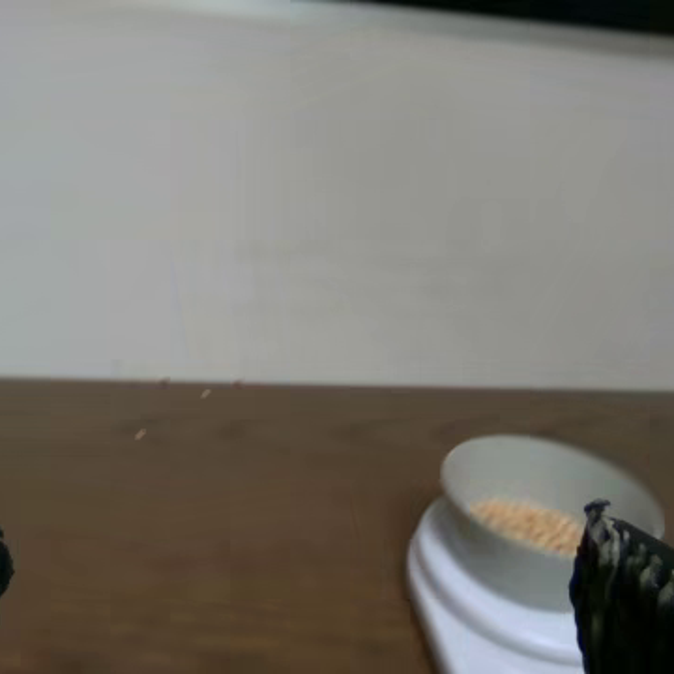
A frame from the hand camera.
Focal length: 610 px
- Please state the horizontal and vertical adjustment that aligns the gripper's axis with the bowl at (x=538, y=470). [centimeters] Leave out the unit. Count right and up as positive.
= 15.8, -18.0
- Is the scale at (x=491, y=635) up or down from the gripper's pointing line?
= down
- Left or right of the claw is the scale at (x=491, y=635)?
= right
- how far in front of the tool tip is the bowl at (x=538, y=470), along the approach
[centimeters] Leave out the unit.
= 24.7
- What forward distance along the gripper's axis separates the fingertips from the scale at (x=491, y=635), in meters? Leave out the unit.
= 0.144
